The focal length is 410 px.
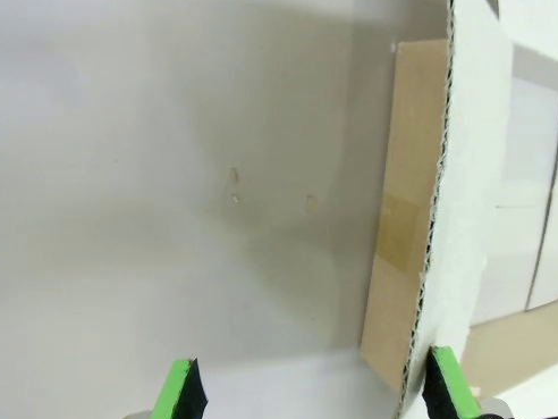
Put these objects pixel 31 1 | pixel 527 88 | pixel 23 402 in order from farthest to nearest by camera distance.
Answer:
1. pixel 527 88
2. pixel 23 402
3. pixel 31 1

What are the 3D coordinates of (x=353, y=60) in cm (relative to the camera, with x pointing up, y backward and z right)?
(10.0, -26.2, 4.9)

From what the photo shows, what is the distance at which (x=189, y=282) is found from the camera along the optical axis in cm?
26.2

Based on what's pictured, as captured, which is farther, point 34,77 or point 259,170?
point 259,170

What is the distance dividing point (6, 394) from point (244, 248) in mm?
210

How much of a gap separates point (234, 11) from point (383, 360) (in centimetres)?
26.2

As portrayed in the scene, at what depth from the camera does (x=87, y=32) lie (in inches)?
8.01

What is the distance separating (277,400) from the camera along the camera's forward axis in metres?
0.31

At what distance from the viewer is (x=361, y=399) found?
34.6 cm

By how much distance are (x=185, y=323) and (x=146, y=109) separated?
142 millimetres

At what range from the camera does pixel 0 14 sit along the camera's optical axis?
18.1 centimetres

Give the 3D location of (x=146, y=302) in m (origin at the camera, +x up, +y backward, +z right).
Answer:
(-0.060, -0.255, -0.086)

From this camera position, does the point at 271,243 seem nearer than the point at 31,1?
No

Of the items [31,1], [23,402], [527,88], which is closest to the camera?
[31,1]

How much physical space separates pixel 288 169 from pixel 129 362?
172 millimetres

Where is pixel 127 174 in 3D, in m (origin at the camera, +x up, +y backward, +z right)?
(0.022, -0.232, -0.089)

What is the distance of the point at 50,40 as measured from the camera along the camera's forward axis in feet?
0.65

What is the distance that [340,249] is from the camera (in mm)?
295

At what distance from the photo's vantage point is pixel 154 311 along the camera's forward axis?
25.8cm

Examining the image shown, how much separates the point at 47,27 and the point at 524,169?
398 mm

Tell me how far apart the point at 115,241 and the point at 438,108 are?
210mm

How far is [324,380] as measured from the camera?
0.32 meters

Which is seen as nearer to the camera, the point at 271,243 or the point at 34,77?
the point at 34,77
